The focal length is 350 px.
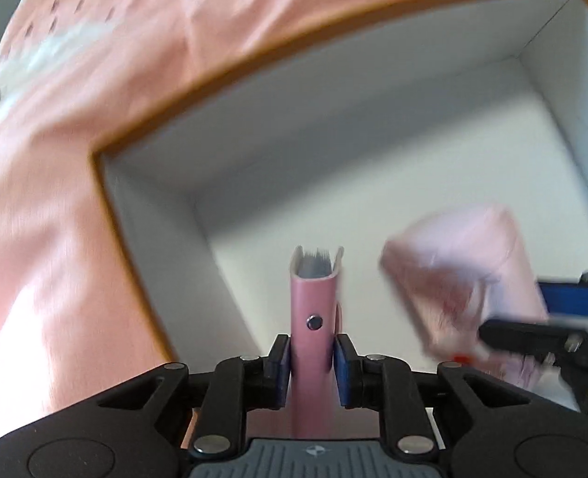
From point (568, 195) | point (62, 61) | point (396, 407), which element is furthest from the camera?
point (62, 61)

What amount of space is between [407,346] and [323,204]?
0.12 metres

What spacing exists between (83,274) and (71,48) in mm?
290

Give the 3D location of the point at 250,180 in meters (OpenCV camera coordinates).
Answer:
(-0.033, -0.044, 0.258)

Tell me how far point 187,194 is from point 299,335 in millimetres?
168

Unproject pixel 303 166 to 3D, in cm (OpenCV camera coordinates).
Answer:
(0.7, -5.4, 25.4)

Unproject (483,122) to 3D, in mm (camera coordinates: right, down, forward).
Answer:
(148, -95, 236)

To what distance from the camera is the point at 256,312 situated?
0.811 feet

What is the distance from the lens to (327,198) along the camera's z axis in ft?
0.82

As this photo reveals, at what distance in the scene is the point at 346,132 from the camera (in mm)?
250

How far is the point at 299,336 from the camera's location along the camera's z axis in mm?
123

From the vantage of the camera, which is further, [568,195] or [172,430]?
[568,195]

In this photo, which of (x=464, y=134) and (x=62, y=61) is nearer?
(x=464, y=134)

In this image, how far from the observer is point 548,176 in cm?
22.5

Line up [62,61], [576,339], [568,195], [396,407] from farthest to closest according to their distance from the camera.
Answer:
[62,61] > [568,195] > [576,339] > [396,407]

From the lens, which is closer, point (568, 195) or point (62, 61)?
point (568, 195)

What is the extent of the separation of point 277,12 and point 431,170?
0.18m

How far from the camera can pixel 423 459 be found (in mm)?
52

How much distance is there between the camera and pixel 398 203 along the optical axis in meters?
0.24

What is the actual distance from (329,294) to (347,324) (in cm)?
12.6

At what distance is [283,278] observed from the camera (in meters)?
0.25

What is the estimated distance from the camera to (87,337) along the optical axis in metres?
0.19

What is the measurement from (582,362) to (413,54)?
204 mm
